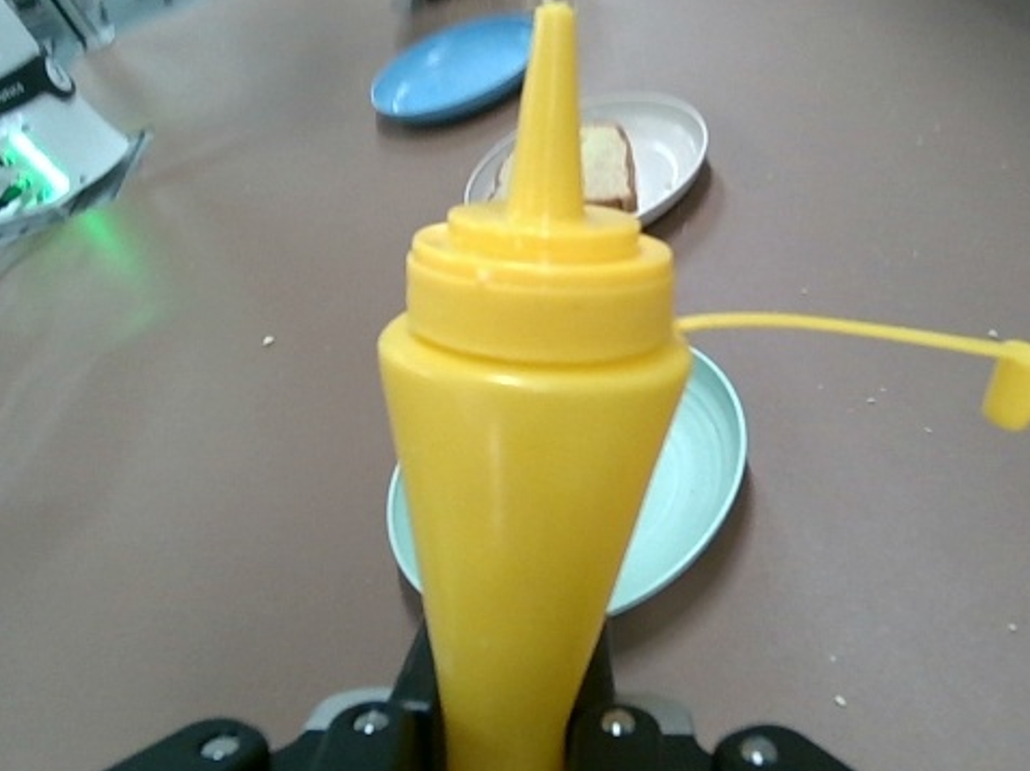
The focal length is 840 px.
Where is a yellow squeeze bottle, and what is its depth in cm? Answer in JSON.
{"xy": [534, 363], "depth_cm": 9.7}
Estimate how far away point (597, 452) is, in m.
0.099
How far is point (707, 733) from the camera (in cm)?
34.6
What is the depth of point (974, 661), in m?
0.335
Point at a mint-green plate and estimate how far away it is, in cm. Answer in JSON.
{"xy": [696, 478], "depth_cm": 43.0}
